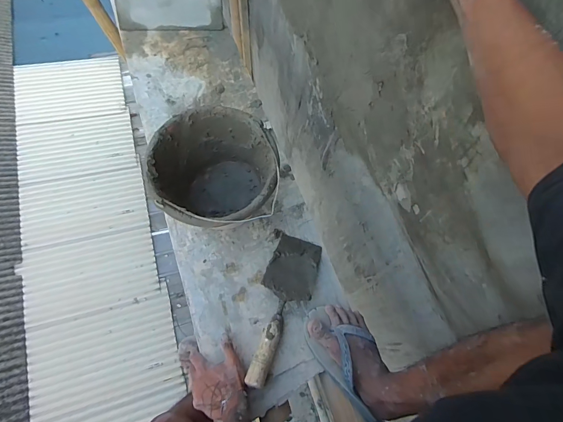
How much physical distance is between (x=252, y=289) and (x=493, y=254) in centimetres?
41.7

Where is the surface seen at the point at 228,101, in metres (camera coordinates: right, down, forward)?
(-0.135, -0.282, 0.832)

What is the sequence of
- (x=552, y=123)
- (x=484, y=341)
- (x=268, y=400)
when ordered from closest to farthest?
(x=552, y=123)
(x=484, y=341)
(x=268, y=400)

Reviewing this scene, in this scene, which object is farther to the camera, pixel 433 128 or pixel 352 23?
pixel 352 23

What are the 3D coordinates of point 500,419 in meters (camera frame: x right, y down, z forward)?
(0.159, 0.151, 0.234)

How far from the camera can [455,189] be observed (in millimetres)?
514

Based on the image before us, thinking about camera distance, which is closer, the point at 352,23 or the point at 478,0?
the point at 478,0

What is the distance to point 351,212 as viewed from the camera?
3.168 ft

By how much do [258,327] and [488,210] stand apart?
1.423 feet

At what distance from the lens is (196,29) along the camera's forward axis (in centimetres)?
92.4

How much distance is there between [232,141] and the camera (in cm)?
67.9

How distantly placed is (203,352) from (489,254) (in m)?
0.50

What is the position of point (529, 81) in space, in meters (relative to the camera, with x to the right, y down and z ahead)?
(0.211, -0.110, 0.276)

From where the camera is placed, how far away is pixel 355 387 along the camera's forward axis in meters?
0.54

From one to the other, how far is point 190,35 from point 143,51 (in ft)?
0.45

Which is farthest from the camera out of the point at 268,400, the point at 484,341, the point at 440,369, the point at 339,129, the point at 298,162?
the point at 298,162

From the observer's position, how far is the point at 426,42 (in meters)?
0.49

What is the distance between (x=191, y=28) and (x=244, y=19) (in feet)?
2.17

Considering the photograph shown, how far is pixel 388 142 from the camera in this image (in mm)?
662

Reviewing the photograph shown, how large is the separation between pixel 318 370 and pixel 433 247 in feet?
1.02

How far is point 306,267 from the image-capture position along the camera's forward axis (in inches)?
25.33

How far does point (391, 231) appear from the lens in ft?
2.51

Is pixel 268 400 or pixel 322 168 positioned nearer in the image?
pixel 268 400
